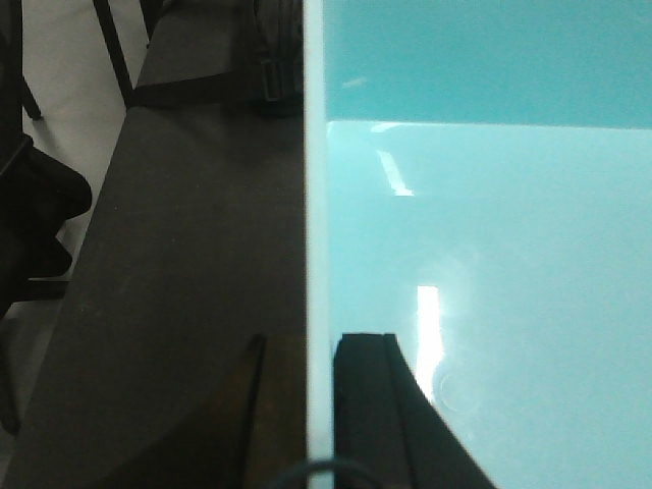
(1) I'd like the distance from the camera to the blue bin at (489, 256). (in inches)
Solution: ~7.7in
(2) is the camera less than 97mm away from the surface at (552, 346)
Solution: no
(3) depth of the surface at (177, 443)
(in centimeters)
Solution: ~7.2cm
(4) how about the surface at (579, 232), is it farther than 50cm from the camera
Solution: no
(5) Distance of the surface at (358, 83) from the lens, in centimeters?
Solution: ~20.0cm
